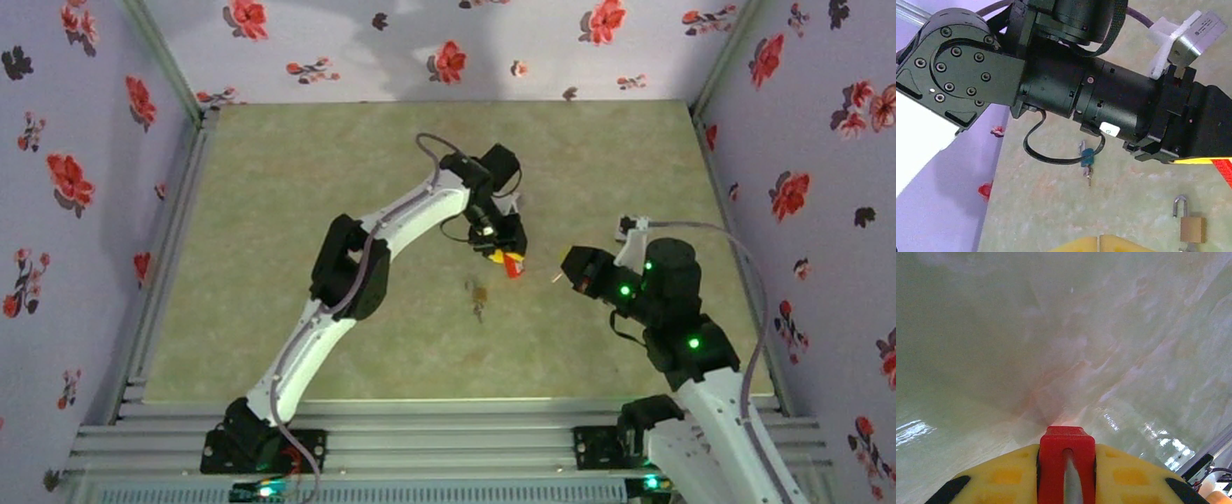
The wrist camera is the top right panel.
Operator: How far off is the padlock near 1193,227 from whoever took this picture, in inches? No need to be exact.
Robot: around 11 in
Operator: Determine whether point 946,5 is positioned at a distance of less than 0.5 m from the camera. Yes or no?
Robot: no
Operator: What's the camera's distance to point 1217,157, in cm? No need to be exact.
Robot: around 22 cm
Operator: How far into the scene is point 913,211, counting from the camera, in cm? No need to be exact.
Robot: around 78 cm
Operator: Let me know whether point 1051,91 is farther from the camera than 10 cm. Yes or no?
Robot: yes
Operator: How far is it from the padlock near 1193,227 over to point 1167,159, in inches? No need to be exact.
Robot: around 4 in
